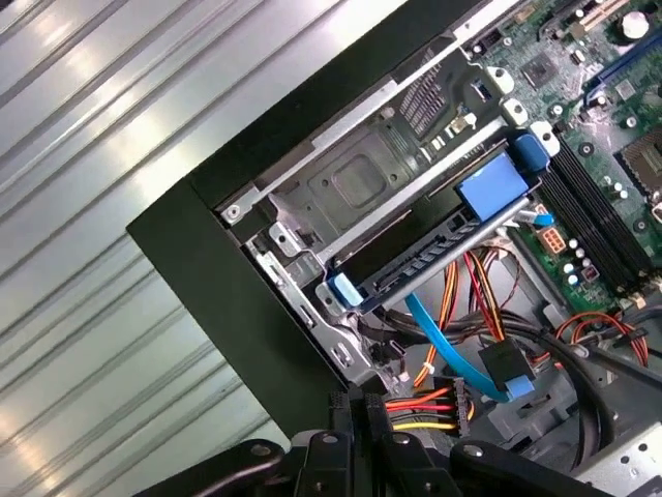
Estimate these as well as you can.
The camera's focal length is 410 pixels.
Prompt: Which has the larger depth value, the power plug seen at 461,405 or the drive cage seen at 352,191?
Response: drive cage

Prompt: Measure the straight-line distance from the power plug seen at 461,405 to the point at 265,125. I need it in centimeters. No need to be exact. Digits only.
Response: 15

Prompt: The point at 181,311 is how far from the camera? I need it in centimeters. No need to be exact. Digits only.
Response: 36

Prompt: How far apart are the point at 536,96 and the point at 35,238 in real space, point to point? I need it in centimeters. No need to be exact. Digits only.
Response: 44

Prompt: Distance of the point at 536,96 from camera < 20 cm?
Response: nope

